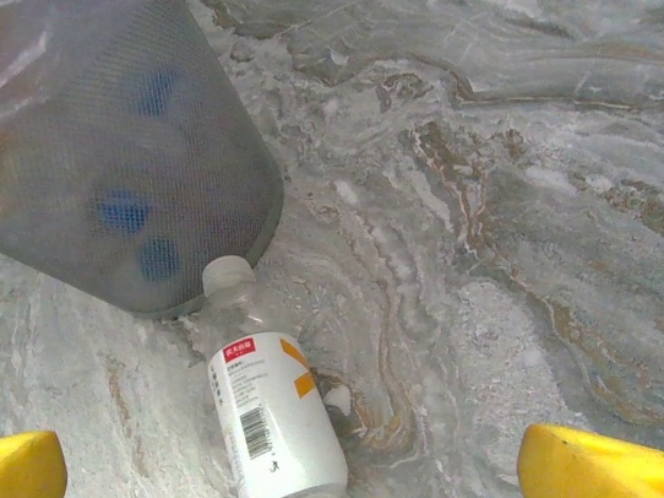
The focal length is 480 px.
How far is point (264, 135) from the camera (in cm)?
49.8
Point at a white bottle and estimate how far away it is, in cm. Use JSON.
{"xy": [289, 466], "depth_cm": 26.2}
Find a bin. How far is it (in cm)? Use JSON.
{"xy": [131, 178], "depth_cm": 31.0}
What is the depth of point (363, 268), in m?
0.38
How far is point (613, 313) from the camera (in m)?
0.29
